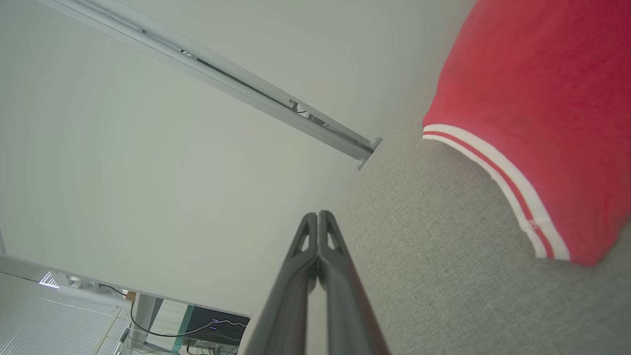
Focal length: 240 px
Does the spot at <353, 105> appear deeper in the image than the spot at <168, 211>? Answer: nope
For my depth test, please say which of the spot at <412, 186> and the spot at <294, 140> is the farther object. Answer: the spot at <294, 140>
Estimate how far from the lens the spot at <183, 65> is. Answer: 58.0 centimeters
Work out which of the spot at <559, 198> and the spot at <335, 56> is closer to the camera. Answer: the spot at <559, 198>
Please give distance of the spot at <335, 56> from the spot at <353, 105>. Answer: 12.7 centimeters
